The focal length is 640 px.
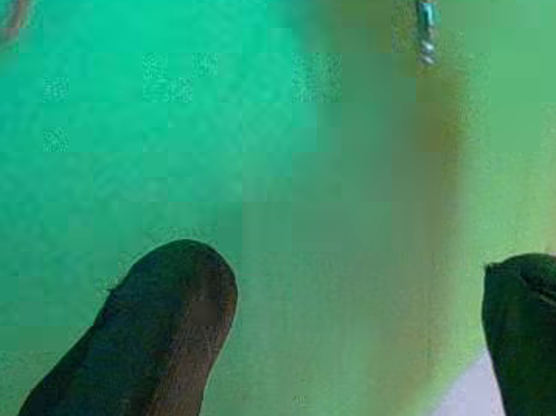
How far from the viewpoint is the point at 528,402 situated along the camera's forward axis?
83mm

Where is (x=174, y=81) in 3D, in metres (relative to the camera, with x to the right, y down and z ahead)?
(-0.028, -0.035, 0.175)

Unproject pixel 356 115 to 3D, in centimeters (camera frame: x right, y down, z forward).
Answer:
(3.0, -3.6, 24.5)

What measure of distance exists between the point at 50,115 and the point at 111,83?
18 mm

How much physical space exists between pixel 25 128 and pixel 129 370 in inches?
3.78

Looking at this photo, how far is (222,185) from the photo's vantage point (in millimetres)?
202

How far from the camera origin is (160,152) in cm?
18.0

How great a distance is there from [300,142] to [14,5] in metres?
0.111

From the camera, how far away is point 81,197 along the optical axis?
16.4 cm

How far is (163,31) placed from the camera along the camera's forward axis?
168mm

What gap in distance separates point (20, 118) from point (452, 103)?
20.9 centimetres

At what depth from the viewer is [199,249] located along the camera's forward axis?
0.322 feet

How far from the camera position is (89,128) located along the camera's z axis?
160 mm

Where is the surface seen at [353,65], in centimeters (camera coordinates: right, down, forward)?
(2.8, -5.2, 23.4)

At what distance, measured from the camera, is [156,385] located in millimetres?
68

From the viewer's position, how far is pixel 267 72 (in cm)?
20.2

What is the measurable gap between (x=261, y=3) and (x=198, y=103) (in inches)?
1.45
